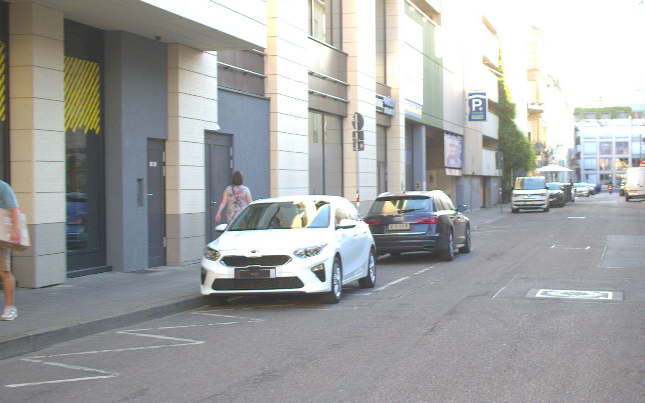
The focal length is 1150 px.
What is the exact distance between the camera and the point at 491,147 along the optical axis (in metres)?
65.3

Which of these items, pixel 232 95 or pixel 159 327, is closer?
pixel 159 327

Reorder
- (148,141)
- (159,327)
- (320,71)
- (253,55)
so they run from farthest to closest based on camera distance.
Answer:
(320,71) → (253,55) → (148,141) → (159,327)

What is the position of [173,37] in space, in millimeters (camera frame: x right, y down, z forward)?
(-2458, -2665, 19313)

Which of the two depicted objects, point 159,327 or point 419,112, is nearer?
point 159,327

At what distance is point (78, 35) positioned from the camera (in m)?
17.5

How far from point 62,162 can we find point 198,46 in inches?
212

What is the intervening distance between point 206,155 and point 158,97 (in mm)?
1915

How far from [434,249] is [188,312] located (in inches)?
384

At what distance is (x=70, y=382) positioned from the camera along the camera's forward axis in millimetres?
9117

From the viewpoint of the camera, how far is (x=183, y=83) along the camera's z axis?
797 inches

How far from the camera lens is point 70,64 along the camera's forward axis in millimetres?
16252

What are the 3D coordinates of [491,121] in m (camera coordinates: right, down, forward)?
(9.80, -4.29, 65.72)

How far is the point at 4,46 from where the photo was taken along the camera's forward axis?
15429 millimetres

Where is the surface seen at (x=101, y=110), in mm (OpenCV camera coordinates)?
(-3455, -1354, 18151)

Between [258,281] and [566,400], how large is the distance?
6.90m

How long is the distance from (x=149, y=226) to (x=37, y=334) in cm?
810

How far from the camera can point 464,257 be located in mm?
24268

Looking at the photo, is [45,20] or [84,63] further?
[84,63]

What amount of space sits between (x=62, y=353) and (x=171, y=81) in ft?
32.5

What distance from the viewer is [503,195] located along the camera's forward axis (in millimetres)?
72566

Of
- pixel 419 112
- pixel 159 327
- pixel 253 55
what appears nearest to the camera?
pixel 159 327

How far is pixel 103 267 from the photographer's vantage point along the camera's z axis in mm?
17853
